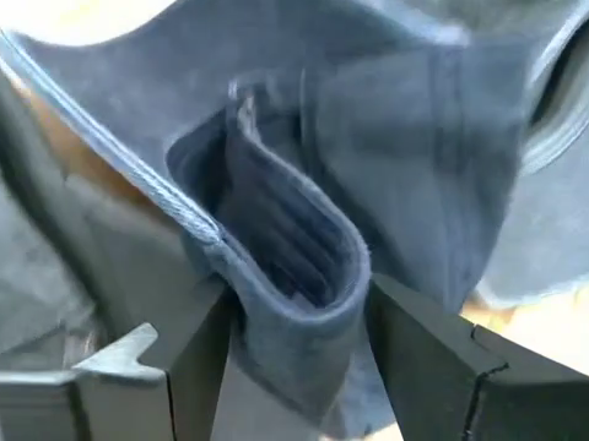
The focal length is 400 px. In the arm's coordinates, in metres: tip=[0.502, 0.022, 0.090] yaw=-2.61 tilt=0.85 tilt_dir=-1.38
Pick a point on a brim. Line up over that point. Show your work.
Brim: pixel (581, 226)
Spot straight below the gripper: (243, 329)
Error right in the picture ≈ 0.198 m
Error up in the picture ≈ 0.068 m
Picture right, in the arm's axes = (cos(yaw), sin(yaw)) = (cos(-2.61), sin(-2.61)) = (-0.862, -0.507)
Picture up, in the arm's axes = (-sin(yaw), cos(yaw)) = (0.507, -0.862)
Move = error right · picture right + error up · picture up = 0.198 · (-0.862, -0.507) + 0.068 · (0.507, -0.862) = (-0.136, -0.159) m
Goal = tip + move = (0.502, 0.022) + (-0.136, -0.159) = (0.366, -0.137) m
Length of the move = √((-0.136)² + (-0.159)²) = 0.209 m
Already lined up (within 0.02 m)? 0.209 ≥ 0.02, so no
